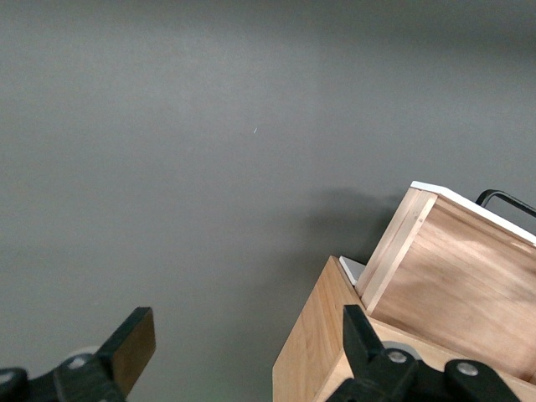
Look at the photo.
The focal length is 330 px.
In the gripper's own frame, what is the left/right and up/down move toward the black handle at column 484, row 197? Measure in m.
right 0.288 m; up 0.049 m

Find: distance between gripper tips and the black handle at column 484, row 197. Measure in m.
0.391 m

